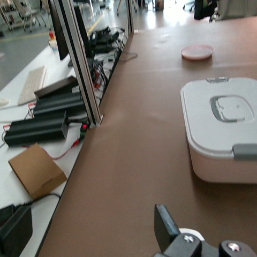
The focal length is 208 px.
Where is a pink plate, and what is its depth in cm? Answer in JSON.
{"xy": [196, 52], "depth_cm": 117.2}
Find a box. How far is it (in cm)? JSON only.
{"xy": [227, 134], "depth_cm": 49.0}
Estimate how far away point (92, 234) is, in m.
0.520
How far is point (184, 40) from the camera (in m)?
1.400
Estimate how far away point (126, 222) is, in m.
0.528
